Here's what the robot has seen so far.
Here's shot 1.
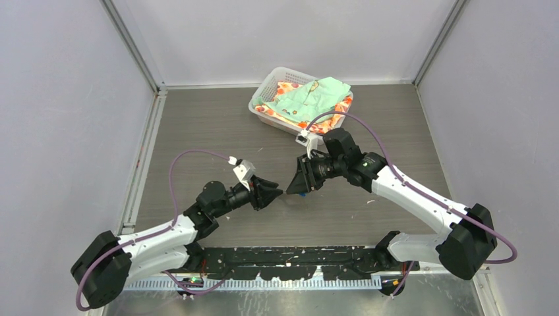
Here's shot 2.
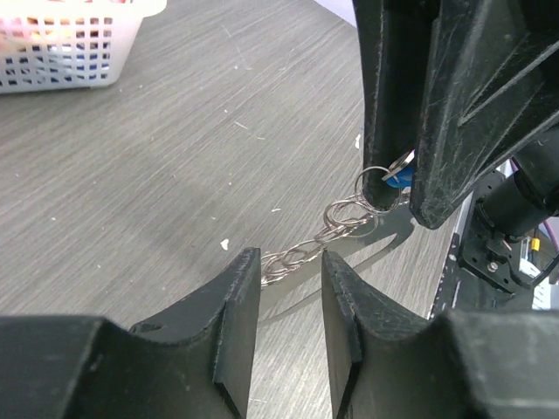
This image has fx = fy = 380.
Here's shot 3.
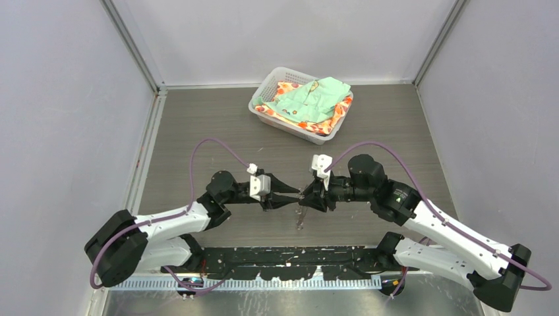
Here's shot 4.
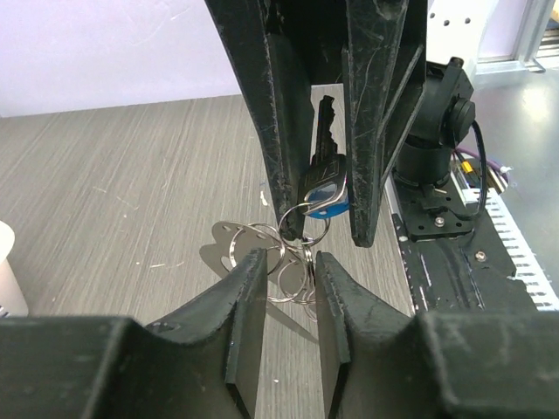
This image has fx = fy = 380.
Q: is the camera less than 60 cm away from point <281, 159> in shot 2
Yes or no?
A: yes
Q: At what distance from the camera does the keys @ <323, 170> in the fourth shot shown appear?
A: The keys @ <323, 170> in the fourth shot shown sits about 14.2 cm away.
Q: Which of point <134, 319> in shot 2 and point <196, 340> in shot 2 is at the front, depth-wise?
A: It looks like point <196, 340> in shot 2 is nearer.
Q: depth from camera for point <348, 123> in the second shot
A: The depth is 48.5 cm.
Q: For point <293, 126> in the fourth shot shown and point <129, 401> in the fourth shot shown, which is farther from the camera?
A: Point <293, 126> in the fourth shot shown.
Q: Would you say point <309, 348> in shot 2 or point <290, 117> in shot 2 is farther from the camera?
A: I think point <290, 117> in shot 2.
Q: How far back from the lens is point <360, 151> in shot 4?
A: About 12.1 cm.
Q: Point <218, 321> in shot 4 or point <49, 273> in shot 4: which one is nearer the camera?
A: Point <218, 321> in shot 4 is closest.
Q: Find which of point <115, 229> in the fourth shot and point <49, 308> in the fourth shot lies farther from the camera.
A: It's point <115, 229> in the fourth shot.
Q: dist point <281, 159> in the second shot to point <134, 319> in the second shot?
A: That's roughly 21.7 cm.
